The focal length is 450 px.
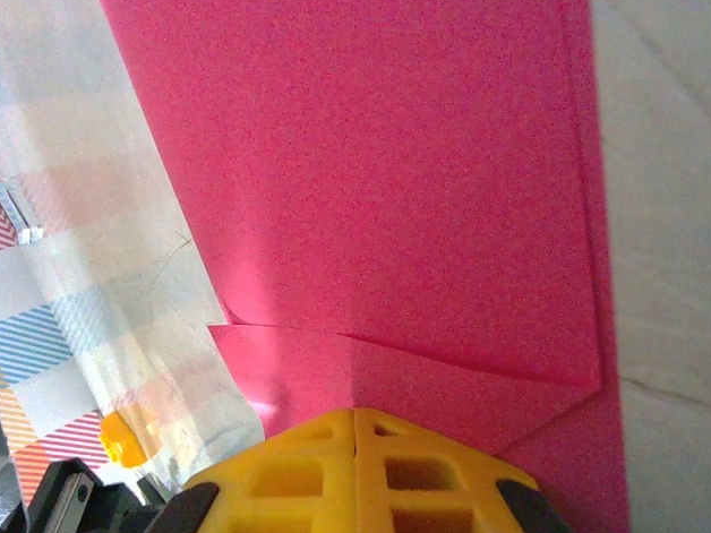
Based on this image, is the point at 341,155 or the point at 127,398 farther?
the point at 127,398

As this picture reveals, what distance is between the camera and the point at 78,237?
240 mm

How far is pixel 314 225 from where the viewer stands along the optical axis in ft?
0.261

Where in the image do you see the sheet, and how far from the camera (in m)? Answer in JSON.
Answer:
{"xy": [388, 185], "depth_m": 0.063}

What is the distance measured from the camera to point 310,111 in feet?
0.227

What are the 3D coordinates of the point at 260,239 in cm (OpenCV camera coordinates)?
(-2.0, -0.6, 9.5)

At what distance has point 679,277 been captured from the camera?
4.2cm

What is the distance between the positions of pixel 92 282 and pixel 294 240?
22.8cm

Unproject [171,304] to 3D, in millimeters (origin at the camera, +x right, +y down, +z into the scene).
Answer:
(-67, 14, 161)

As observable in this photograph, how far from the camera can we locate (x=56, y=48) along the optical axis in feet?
0.477

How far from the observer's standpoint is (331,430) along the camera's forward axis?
0.265ft

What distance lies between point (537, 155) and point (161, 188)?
109 mm

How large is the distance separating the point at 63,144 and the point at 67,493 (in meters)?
0.140

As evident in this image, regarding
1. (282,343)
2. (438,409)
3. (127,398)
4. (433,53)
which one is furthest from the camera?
(127,398)

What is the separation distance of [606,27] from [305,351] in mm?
79

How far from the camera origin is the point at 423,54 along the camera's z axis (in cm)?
5.1

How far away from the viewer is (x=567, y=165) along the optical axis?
0.147 ft

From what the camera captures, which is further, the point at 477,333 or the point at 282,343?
the point at 282,343
